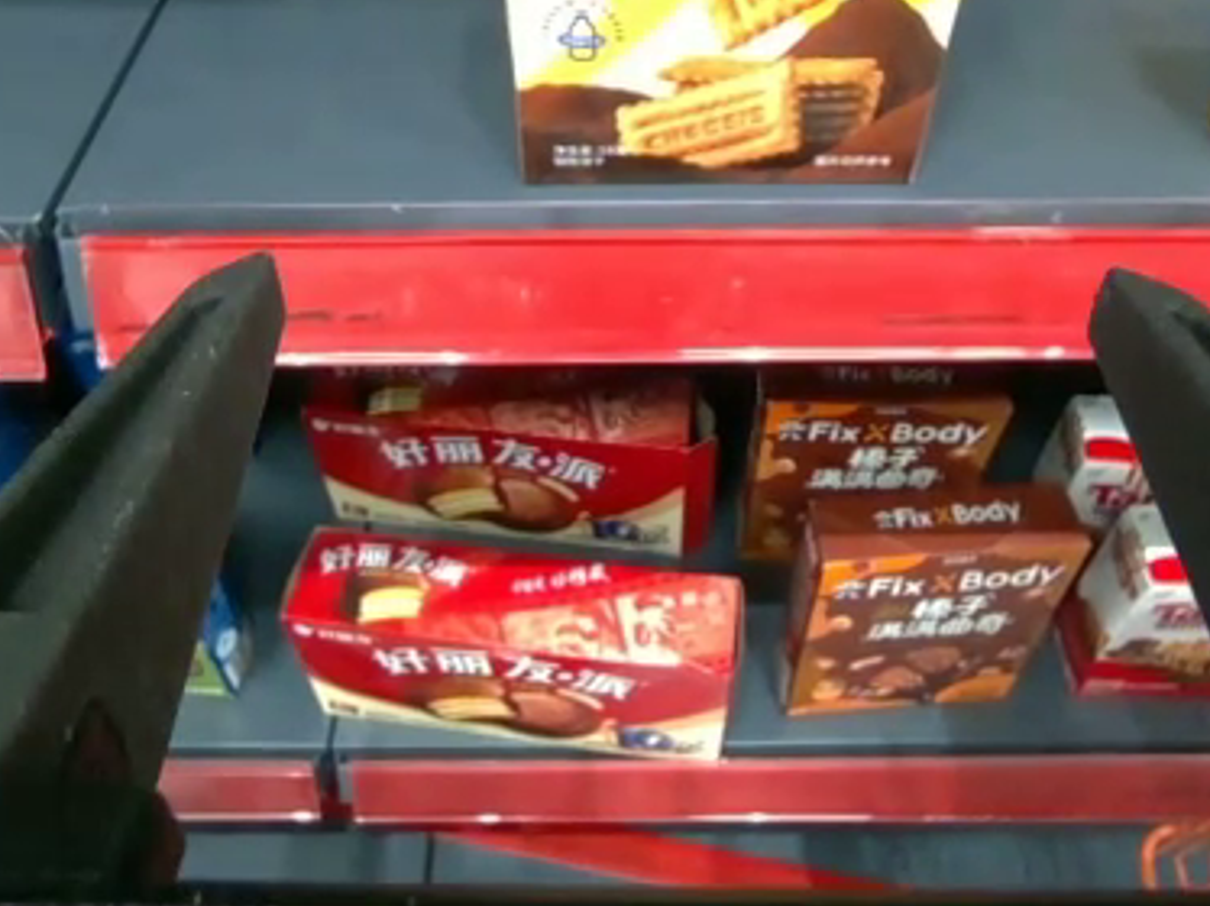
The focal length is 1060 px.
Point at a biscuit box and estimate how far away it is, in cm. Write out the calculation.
Pixel: (564, 651)
Endpoints: (281, 616), (731, 672)
Apparent span = sqrt((731 - 281)^2 + (672 - 616)^2) = 453 px
Real span ≈ 22.3 cm
Distance = focal length * real span / apparent span = 1060 * 22.3 / 453 = 52.2 cm
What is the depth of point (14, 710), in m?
0.07
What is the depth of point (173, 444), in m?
0.09
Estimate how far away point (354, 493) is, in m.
0.65
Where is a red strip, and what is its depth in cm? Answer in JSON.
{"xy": [600, 855], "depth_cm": 60.9}
